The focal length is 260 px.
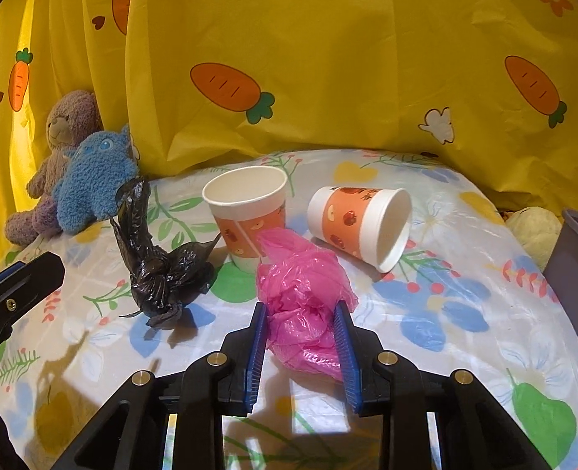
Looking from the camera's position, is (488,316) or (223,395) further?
(488,316)

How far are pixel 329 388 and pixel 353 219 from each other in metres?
0.125

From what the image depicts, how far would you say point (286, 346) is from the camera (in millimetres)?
103

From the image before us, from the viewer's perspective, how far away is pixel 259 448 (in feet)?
0.355

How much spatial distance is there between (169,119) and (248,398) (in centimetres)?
42.7

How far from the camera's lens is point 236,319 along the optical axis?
190mm

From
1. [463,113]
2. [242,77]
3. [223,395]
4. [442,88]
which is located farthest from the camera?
[242,77]

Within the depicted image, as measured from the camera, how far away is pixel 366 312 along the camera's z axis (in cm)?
18.1

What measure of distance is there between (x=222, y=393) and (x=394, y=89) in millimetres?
357

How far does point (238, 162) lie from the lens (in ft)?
1.453

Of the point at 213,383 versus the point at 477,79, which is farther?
the point at 477,79

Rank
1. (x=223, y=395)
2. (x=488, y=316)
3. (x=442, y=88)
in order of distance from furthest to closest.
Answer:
(x=442, y=88)
(x=488, y=316)
(x=223, y=395)

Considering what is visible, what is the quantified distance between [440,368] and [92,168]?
538 mm

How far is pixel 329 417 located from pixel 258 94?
17.89 inches

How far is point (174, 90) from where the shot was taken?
0.351 meters

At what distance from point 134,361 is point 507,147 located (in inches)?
23.50

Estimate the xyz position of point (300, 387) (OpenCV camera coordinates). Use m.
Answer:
(0.006, 0.094, 0.140)

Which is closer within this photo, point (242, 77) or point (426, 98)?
point (426, 98)

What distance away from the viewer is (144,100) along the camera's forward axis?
315mm

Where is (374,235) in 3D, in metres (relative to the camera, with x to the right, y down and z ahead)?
(0.063, 0.000, 0.182)

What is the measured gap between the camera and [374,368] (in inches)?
2.75

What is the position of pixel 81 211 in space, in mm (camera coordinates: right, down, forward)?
(-371, -48, 345)

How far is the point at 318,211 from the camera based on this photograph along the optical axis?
0.225 m
